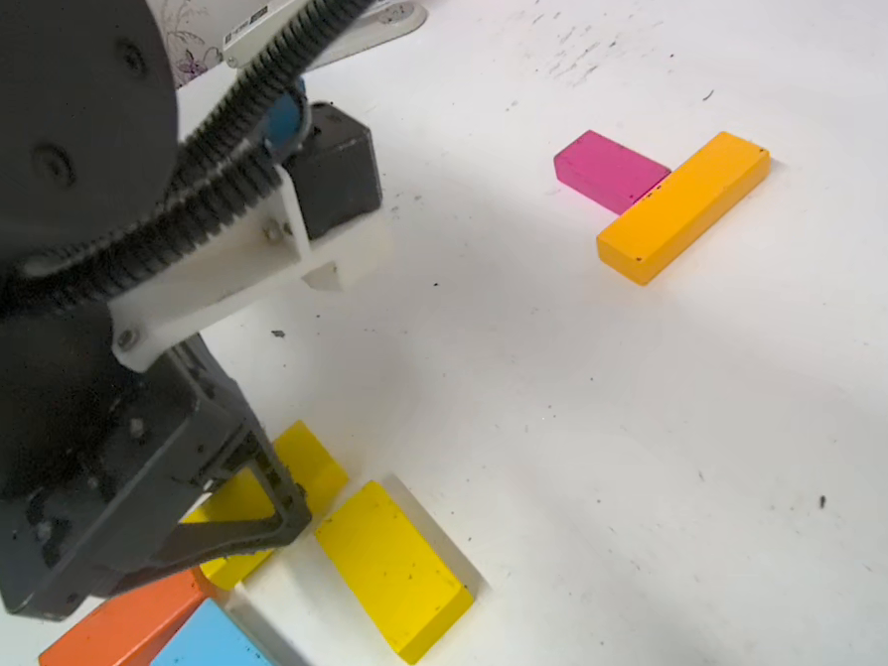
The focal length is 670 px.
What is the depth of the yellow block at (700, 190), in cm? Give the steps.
Actual size ≈ 9.4 cm
Edges: (613, 267), (753, 145)
Size in the image = √((753 − 613)² + (267 − 145)²) = 186 px
Depth = focal length × actual size ÷ size in the image = 670 × 9.4 ÷ 186 = 33.9 cm
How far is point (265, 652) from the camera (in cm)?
24.0
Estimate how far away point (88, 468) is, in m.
0.17
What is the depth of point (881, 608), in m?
0.21
